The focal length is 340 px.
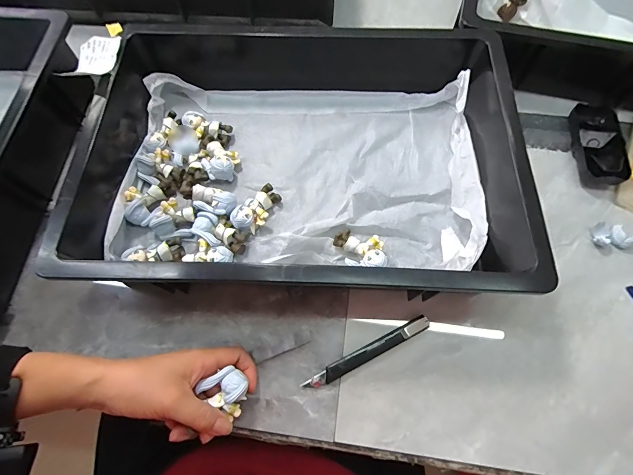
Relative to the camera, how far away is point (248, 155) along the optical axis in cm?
45.3

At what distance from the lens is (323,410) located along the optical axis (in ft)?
1.089

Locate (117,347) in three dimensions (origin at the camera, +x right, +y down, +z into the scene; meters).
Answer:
(-0.214, 0.117, 0.358)

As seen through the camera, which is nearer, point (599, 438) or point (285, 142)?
point (599, 438)

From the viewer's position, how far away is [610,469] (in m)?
0.314

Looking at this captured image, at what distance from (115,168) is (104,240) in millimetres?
137

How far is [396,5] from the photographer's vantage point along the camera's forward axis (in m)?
0.562

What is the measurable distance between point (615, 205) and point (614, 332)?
0.158 m

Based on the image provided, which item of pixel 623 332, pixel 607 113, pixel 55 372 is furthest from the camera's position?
pixel 607 113

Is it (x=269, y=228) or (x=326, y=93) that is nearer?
(x=269, y=228)

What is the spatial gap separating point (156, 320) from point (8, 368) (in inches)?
5.28

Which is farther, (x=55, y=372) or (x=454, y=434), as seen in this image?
(x=454, y=434)

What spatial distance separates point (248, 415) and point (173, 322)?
12.8 centimetres

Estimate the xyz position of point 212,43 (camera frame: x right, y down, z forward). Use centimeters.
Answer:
(-15.9, -29.7, 51.4)

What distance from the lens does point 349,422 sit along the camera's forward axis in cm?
32.9

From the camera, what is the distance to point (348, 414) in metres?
0.331

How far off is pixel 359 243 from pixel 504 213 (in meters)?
0.168

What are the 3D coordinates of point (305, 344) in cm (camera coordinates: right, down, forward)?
(-1.2, 11.4, 35.6)

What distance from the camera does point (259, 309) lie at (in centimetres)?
37.0

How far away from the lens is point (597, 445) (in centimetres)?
32.2

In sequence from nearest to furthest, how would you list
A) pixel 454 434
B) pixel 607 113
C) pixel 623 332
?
1. pixel 454 434
2. pixel 623 332
3. pixel 607 113

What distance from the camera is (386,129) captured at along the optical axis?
451mm

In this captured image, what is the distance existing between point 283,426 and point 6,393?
22.2 cm
